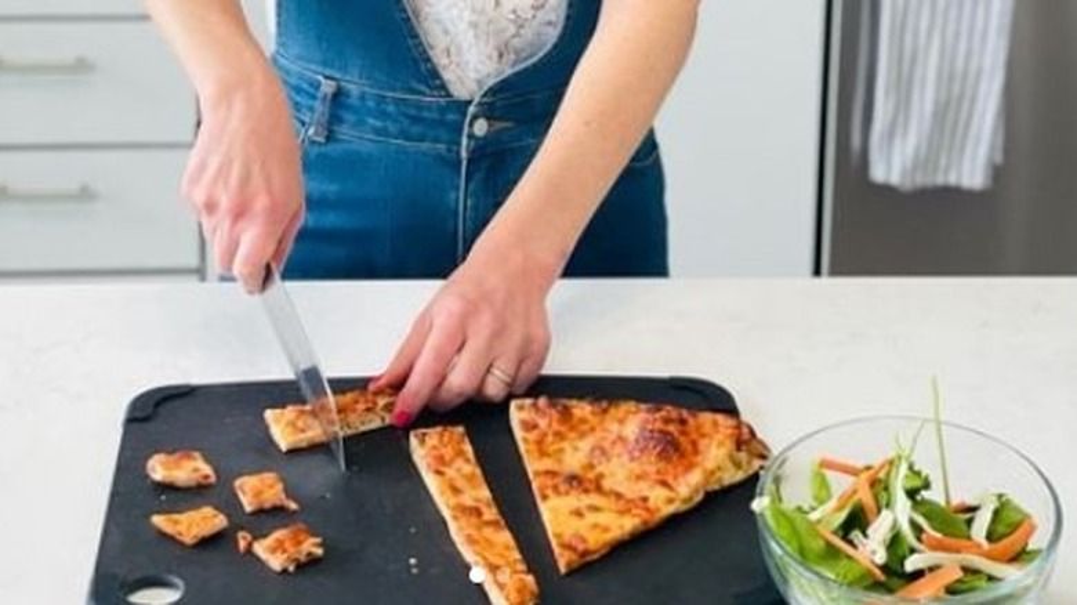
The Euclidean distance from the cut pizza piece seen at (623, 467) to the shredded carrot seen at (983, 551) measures 1.0 feet.
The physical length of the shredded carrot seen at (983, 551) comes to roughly 0.2 feet.
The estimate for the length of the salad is 0.6 feet.
